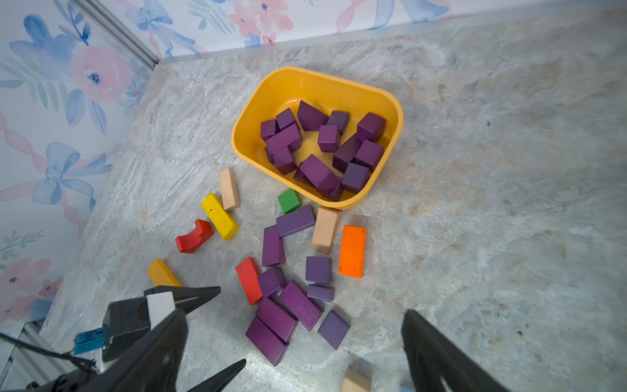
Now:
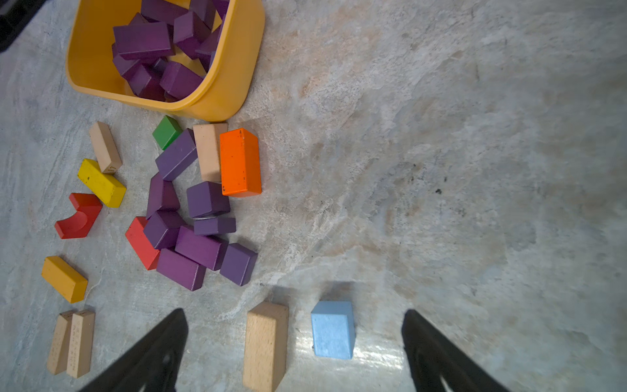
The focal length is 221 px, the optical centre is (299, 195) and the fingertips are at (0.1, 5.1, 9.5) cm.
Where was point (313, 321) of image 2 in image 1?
out of view
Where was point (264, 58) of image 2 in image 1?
[383, 173]
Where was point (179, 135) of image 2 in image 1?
[300, 206]
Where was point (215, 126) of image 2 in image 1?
[337, 214]
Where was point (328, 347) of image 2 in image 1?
out of view
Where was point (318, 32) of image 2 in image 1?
[432, 171]
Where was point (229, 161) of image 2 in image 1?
[348, 249]
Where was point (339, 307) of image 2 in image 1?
out of view
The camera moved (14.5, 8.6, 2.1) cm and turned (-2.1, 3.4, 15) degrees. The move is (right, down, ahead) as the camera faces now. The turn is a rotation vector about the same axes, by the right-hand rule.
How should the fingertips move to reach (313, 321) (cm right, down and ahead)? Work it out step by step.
Match in image 1: out of view, so can't triangulate
Depth: about 19.0 cm
Right of the camera: about 1.2 cm
Down from the camera: about 10.1 cm
From the fingertips = (right, down, depth) - fingertips = (1.2, 10.1, 19.0) - (0.1, 5.1, 9.5) = (1.1, 5.0, 9.5) cm
Between the fingers? no
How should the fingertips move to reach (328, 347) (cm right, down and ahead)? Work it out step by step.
Match in image 1: out of view, so can't triangulate
Depth: about 18.5 cm
Right of the camera: about 2.4 cm
Down from the camera: about 11.9 cm
From the fingertips = (right, down, depth) - fingertips = (2.4, 11.9, 18.5) - (0.1, 5.1, 9.5) = (2.3, 6.8, 9.0) cm
Between the fingers? no
